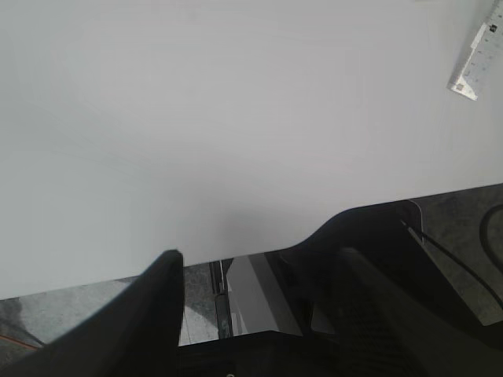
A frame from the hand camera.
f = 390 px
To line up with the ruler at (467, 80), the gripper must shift right.
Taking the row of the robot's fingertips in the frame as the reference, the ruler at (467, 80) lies above it.
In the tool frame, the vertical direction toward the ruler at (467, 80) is up.
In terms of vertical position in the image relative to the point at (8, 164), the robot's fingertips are further down.
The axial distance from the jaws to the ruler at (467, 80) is 23.5 centimeters.
